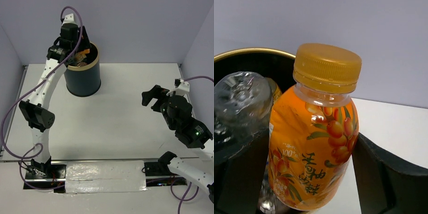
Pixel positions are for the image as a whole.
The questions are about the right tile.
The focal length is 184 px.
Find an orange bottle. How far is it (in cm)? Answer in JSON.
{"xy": [313, 140], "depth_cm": 10.5}
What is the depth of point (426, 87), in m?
0.51
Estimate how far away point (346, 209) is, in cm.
46.6
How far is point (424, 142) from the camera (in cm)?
61.7
